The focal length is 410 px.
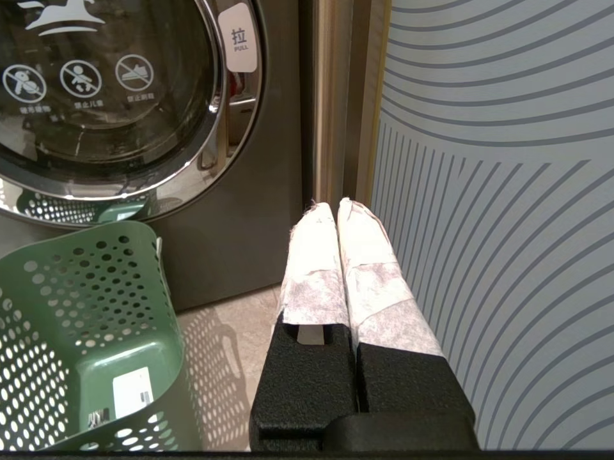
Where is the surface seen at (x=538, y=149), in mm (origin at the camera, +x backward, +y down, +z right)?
(-217, -42, 120)

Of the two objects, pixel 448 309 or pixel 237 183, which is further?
pixel 237 183

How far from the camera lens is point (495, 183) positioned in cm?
25.2

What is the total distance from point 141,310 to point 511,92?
0.81m

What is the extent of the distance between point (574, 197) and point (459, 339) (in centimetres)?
16.8

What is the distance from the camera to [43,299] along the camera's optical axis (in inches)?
28.97

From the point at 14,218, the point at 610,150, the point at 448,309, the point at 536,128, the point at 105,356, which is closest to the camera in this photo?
the point at 610,150

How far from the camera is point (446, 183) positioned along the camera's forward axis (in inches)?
11.81

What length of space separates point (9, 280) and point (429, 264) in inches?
26.85

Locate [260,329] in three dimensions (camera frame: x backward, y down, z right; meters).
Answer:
(-0.914, 0.219, -0.104)

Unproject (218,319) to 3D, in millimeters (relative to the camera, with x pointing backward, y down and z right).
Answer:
(-935, 203, -203)

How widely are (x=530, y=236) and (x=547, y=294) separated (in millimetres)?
35

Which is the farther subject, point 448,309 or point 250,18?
point 250,18

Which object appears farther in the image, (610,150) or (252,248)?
(252,248)

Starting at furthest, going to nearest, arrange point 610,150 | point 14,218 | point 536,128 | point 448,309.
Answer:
point 14,218 → point 448,309 → point 536,128 → point 610,150

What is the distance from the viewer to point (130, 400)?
798 mm

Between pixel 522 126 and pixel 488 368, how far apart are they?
18.4cm

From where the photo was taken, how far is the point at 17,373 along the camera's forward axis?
0.65 meters

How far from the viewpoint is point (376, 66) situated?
1.166 feet

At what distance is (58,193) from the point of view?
668 millimetres

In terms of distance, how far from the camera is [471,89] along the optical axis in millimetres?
251

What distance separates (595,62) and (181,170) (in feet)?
2.09

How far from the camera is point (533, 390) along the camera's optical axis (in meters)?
0.28
